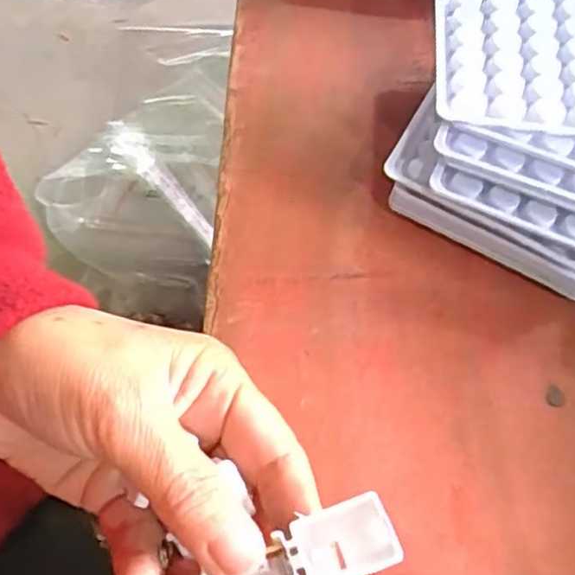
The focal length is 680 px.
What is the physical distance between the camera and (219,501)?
197 millimetres

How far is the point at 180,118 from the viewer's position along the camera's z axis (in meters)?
0.795

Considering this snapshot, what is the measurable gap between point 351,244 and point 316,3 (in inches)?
6.17

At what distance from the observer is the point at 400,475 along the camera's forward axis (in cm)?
27.4

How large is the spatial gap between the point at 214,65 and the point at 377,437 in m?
0.604

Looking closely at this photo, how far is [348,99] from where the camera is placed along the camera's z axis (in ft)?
1.132

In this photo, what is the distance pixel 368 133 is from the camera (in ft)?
1.116

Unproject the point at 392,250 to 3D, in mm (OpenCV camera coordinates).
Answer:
(48, -18, 318)

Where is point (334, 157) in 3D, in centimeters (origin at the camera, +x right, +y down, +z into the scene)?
(2.2, -6.4, 33.4)

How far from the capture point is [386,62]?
358mm

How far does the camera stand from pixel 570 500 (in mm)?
279

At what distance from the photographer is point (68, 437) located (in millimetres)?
202

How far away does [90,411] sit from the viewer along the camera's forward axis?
0.648 feet

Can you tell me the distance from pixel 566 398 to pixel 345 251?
10.9 centimetres

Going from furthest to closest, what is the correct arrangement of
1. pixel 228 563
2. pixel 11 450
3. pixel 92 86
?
pixel 92 86
pixel 11 450
pixel 228 563

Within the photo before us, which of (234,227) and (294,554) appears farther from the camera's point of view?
(234,227)

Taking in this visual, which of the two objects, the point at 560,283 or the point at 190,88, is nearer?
the point at 560,283

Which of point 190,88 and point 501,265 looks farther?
point 190,88

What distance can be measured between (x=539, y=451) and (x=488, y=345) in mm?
46

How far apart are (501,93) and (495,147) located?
0.022 metres

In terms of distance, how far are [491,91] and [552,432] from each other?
14.1 cm

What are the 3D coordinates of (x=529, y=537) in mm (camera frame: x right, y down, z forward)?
(89, 93, 270)

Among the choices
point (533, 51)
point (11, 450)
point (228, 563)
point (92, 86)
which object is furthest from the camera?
point (92, 86)
